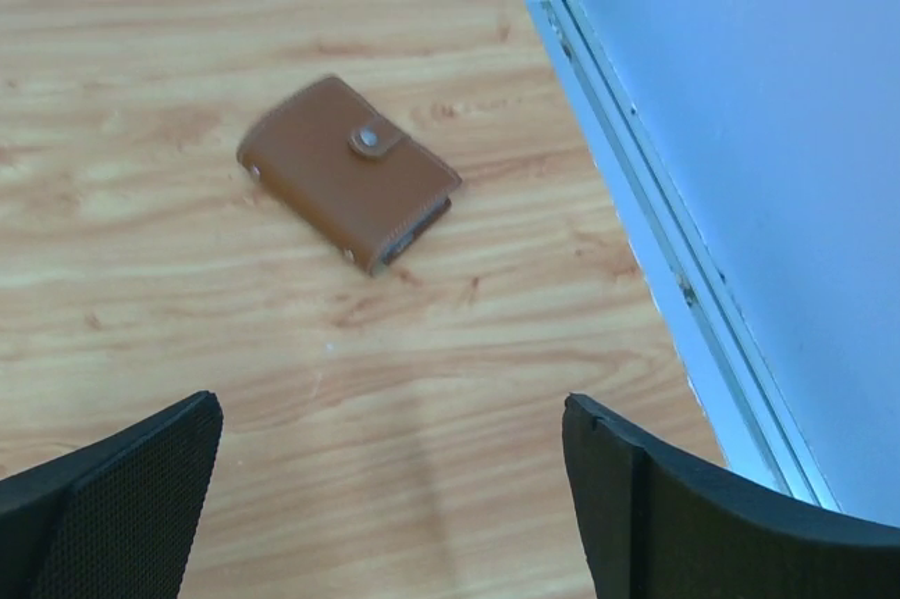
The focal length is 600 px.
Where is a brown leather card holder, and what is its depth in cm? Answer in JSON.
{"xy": [335, 160], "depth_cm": 32.4}
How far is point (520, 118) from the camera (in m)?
0.39
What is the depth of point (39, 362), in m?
0.29
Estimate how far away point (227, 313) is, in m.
0.31
